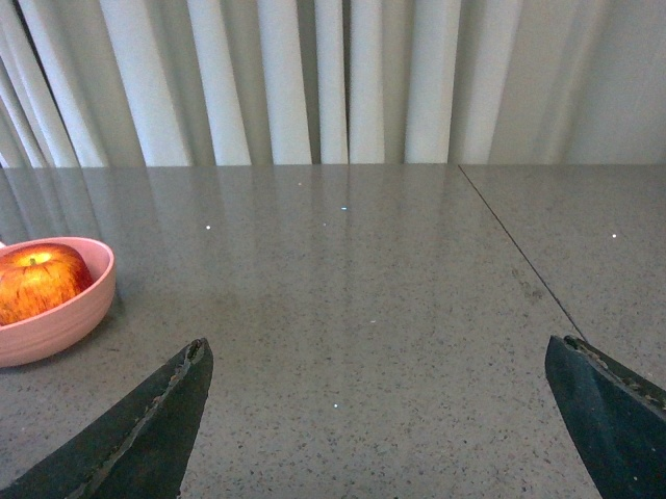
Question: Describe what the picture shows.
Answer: A pink bowl holding a red and yellow fruit sits at the left of a speckled gray surface, with pale curtains behind it and two dark gripper fingers in the foreground.

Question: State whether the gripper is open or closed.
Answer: The gripper is open.

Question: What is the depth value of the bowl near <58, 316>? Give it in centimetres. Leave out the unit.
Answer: 29.5

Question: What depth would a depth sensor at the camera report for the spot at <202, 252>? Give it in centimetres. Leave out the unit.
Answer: 46.6

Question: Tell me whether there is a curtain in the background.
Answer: Yes, there is.

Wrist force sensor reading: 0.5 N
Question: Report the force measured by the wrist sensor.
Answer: 0.5 N

